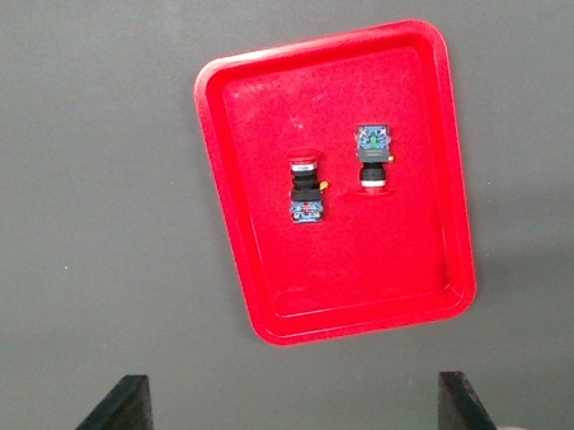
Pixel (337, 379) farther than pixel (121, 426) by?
Around 49.1cm.
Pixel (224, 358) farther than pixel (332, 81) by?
Around 9.6cm.
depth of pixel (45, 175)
Around 58.9cm.
